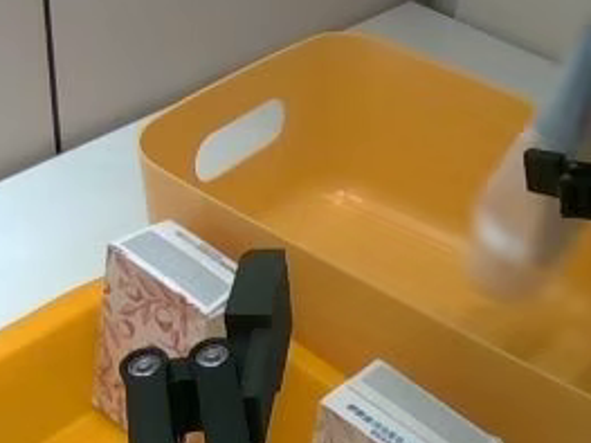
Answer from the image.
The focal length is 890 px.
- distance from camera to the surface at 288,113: 56.4 cm
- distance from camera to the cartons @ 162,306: 39.7 cm
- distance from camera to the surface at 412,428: 33.2 cm
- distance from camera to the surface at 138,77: 66.7 cm
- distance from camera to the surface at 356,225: 59.6 cm
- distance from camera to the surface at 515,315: 53.2 cm
